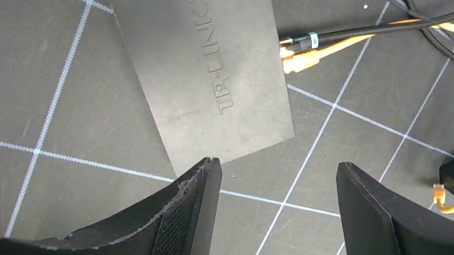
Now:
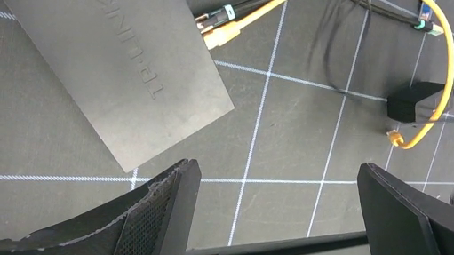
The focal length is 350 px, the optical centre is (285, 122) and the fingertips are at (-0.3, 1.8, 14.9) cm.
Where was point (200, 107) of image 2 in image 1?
[262, 129]
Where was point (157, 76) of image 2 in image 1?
[230, 93]
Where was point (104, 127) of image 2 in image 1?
[169, 132]
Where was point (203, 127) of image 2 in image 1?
[260, 149]
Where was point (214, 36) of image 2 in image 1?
[293, 62]
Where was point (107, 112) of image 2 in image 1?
[175, 119]
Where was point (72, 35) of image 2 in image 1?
[161, 40]
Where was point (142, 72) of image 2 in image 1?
[217, 87]
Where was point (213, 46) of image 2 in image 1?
[289, 71]
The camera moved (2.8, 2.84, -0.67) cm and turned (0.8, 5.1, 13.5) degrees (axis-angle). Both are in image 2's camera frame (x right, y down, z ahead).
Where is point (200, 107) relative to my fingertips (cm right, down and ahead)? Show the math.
Match in image 1: (262, 129)
Lens distortion: small
Corrected for the turn = (262, 129) rotated by (-0.8, -5.1, -13.5) degrees = (234, 143)
Parallax in y = 143 - 107 = 36 px
Pixels from centre = 143 - 122 = 21 px
Depth = (focal length * move down - pixels from centre * move ahead) / parallax = (350 * 2.84 - 21 * (-0.67)) / 36 = (994 - (-14.07)) / 36 = 1008.07 / 36 = 28.0 cm
Right of the camera = (x - centre x) * depth / focal length = (200 - 285) * 28.0 / 350 = -6.8 cm
Down from the camera = (y - centre y) * depth / focal length = (107 - 122) * 28.0 / 350 = -1.2 cm
From the fingertips = (right, down, depth) - fingertips = (-6.8, -1.2, 28.0) - (-0.3, 1.8, 14.9) = (-6.5, -3.0, 13.1) cm
Between the fingers? no
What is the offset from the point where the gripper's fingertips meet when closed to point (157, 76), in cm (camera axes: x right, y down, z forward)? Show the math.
Match in image 1: (230, 93)
Lens distortion: small
Corrected for the turn = (230, 93) rotated by (-0.8, -5.1, -13.5) degrees = (193, 115)
Parallax in y = 115 - 76 = 39 px
Pixels from centre = 115 - 122 = -7 px
Depth = (focal length * move down - pixels from centre * move ahead) / parallax = (350 * 2.84 - (-7) * (-0.67)) / 39 = (994 - 4.69) / 39 = 989.31 / 39 = 25.4 cm
Right of the camera = (x - centre x) * depth / focal length = (157 - 285) * 25.4 / 350 = -9.3 cm
Down from the camera = (y - centre y) * depth / focal length = (76 - 122) * 25.4 / 350 = -3.3 cm
From the fingertips = (right, down, depth) - fingertips = (-9.3, -3.3, 25.4) - (-0.3, 1.8, 14.9) = (-9.0, -5.1, 10.5) cm
Between the fingers? no
